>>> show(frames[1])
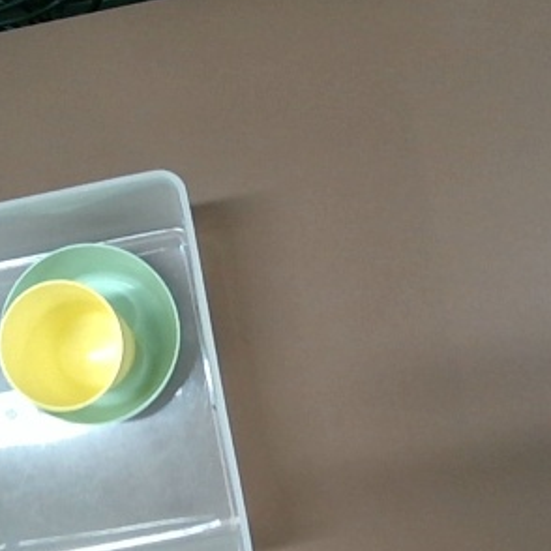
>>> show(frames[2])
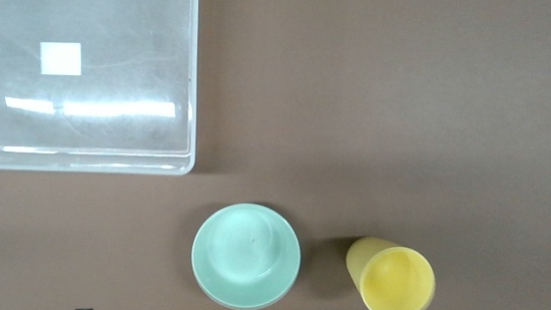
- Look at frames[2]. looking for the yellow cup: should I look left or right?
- right
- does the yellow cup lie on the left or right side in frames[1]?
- left
